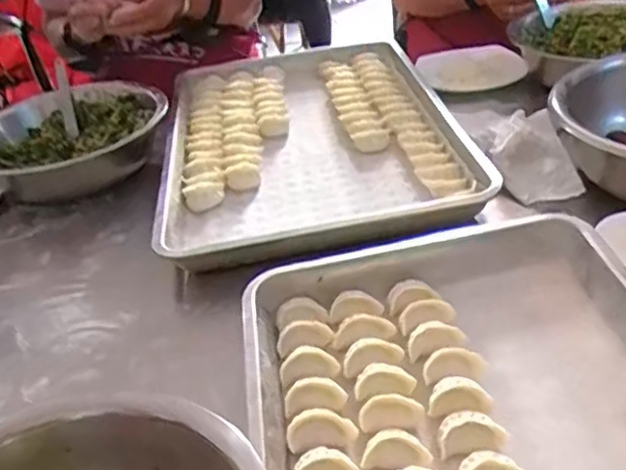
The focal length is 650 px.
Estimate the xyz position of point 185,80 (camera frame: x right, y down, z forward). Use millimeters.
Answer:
(-214, -261, 1110)

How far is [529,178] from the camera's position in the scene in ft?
2.56

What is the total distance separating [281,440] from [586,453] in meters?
0.23

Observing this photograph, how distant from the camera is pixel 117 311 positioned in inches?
27.21

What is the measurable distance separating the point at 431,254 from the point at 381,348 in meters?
0.14

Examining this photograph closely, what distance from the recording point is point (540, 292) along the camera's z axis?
606 mm

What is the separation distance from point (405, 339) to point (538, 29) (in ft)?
2.35

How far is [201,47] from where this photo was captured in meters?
1.25

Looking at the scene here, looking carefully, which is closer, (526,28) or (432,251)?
(432,251)

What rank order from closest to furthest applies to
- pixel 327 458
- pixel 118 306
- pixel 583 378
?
pixel 327 458, pixel 583 378, pixel 118 306

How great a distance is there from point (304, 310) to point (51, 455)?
242mm

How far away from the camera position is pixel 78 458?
0.49 meters

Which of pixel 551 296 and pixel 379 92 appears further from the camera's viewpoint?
pixel 379 92

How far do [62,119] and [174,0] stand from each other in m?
0.27

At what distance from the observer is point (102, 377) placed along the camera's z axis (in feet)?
2.06

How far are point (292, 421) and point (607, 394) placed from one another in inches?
10.04

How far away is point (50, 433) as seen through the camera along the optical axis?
47.9 cm

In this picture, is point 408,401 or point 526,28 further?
point 526,28

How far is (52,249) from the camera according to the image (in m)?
0.84

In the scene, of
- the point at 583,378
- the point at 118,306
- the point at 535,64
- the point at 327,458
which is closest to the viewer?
the point at 327,458

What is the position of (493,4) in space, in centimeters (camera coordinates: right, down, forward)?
(33.1, -42.3, 117.0)

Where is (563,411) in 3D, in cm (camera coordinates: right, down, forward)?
(20.0, 14.1, 50.5)

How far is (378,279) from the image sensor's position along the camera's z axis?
65.3 cm
